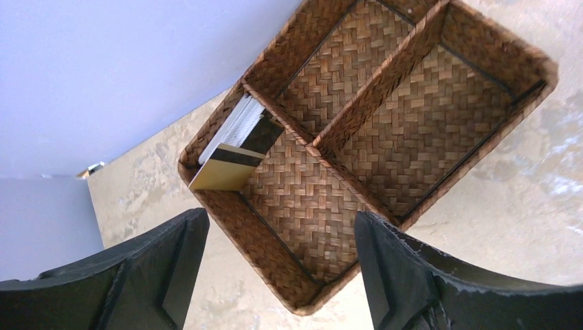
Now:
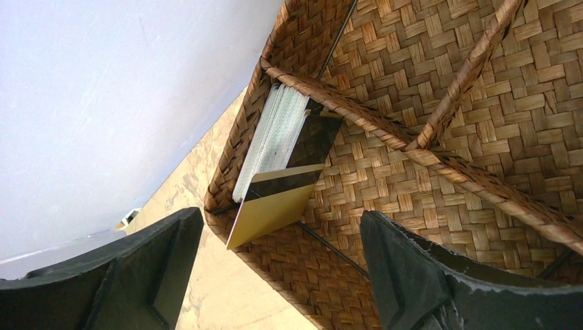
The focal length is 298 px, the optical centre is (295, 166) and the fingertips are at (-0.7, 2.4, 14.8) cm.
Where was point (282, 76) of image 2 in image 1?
[251, 91]
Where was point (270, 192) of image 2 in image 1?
[227, 159]
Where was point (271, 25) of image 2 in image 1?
[252, 59]
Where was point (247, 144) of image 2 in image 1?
[218, 126]
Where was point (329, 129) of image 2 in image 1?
[274, 133]
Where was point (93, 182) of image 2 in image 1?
[84, 128]
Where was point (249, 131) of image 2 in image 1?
[222, 118]
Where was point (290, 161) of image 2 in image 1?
[243, 145]
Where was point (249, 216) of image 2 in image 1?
[209, 170]
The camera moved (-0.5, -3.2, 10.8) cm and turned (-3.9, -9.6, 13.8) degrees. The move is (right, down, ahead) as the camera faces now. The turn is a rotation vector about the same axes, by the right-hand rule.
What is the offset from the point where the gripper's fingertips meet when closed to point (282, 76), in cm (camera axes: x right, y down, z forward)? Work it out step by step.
Same point in image 1: (251, 91)
Lens distortion: small
Corrected for the turn = (251, 91) rotated by (3.9, 9.6, -13.8) degrees = (281, 77)
Shift in x = 281 − 282 = -1 px, too small to triangulate
Estimated depth ≈ 15.5 cm
Right of the camera = (x − centre x) × depth ÷ focal length = (282 − 295) × 15.5 ÷ 298 = -0.7 cm
Down from the camera = (y − centre y) × depth ÷ focal length = (76 − 166) × 15.5 ÷ 298 = -4.7 cm
Offset = (right, down, depth) − fingertips = (-0.7, -4.7, 15.5) − (-0.7, 2.4, 14.8) = (0.0, -7.1, 0.7) cm
Between the fingers? no
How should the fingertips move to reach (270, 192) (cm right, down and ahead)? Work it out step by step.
Same point in image 1: (227, 159)
Lens distortion: small
Corrected for the turn = (227, 159) rotated by (3.9, 9.6, -13.8) degrees = (275, 149)
Shift in y = 149 − 192 = -43 px
Pixels from centre = 149 − 166 = -17 px
Depth = (focal length × move down − pixels from centre × move ahead) ÷ shift = (298 × (-3.2) − (-17) × 10.8) ÷ (-43) = (-953.6 − (-183.6)) ÷ (-43) = -770 ÷ (-43) = 17.9 cm
Right of the camera = (x − centre x) × depth ÷ focal length = (270 − 295) × 17.9 ÷ 298 = -1.5 cm
Down from the camera = (y − centre y) × depth ÷ focal length = (192 − 166) × 17.9 ÷ 298 = 1.6 cm
Offset = (right, down, depth) − fingertips = (-1.5, 1.6, 17.9) − (-0.7, 2.4, 14.8) = (-0.8, -0.8, 3.1) cm
Between the fingers? no
